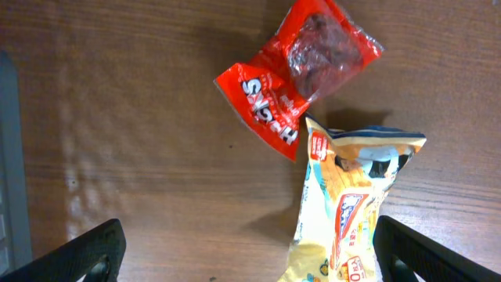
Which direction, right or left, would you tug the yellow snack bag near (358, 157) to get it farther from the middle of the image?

right

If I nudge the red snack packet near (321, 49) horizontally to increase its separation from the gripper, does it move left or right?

right

